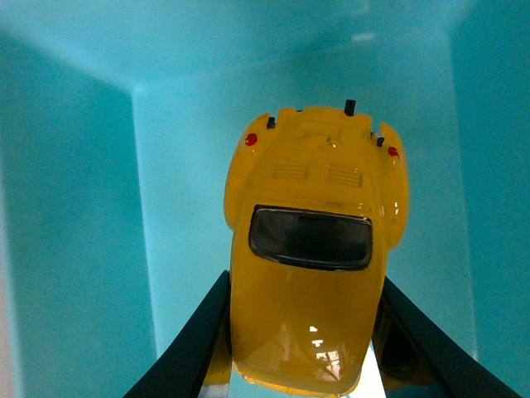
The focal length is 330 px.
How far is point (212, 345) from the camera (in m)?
0.068
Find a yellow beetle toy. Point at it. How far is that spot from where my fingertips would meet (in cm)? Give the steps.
Where the fingertips would meet: pixel (293, 273), depth ≈ 10.2 cm
Yellow beetle toy: pixel (310, 274), depth ≈ 7.1 cm
Ahead = object depth - fingertip depth = 7.1 - 10.2 = -3.1 cm
Right of the fingertips ≈ 0.1 cm
Down from the fingertips ≈ -0.6 cm
Distance = √(ahead² + right² + down²) = √((-3.1)² + 0.1² + (-0.6)²) = 3.2 cm
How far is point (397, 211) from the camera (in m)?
0.077
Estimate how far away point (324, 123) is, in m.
0.081
